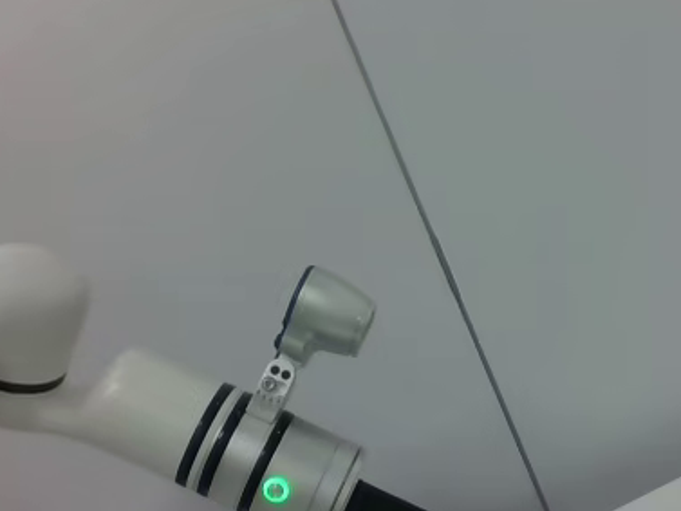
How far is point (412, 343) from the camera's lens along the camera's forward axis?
79.6 centimetres

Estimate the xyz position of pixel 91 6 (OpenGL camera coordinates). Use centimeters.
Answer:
(-16.1, 16.2, -74.0)

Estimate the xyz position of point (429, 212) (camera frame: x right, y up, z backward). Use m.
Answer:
(0.064, 0.031, -0.787)

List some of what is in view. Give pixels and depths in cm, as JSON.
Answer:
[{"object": "plain wall", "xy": [602, 132], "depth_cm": 79.7}]

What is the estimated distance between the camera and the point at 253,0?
0.75 meters

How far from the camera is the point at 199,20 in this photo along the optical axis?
751 mm

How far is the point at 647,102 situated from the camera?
2.620 ft

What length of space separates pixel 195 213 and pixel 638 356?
34.7 centimetres

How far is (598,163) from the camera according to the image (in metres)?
0.80

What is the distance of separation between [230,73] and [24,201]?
0.16m

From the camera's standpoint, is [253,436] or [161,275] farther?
[161,275]

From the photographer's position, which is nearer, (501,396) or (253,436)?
(253,436)

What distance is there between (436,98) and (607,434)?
28.7 centimetres

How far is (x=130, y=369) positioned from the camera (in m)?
0.55

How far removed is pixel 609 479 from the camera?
825 mm

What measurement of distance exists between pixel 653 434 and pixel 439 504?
175 mm

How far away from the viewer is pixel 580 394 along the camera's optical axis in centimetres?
81.6
